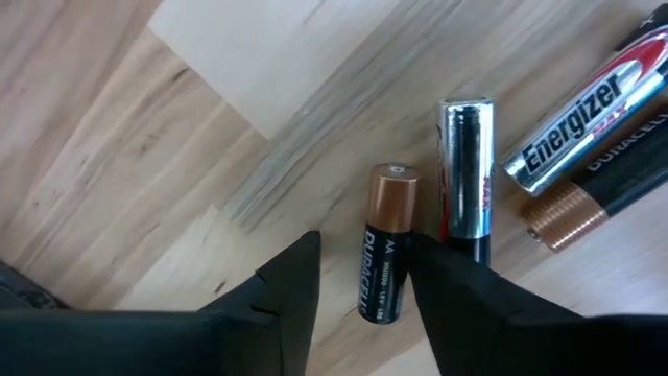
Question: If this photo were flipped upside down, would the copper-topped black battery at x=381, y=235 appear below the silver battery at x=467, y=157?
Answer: no

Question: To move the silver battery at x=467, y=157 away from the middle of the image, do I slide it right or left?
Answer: right

